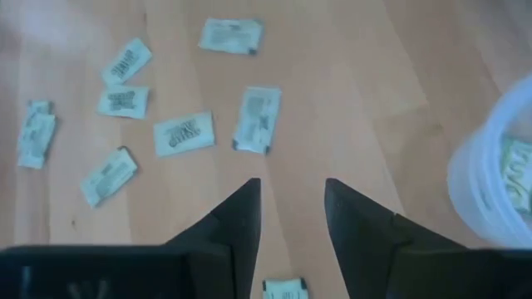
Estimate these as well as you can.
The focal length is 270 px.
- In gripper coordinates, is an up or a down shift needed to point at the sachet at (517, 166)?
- down
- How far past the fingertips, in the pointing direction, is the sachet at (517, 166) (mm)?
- 72 mm
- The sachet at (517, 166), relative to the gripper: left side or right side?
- right
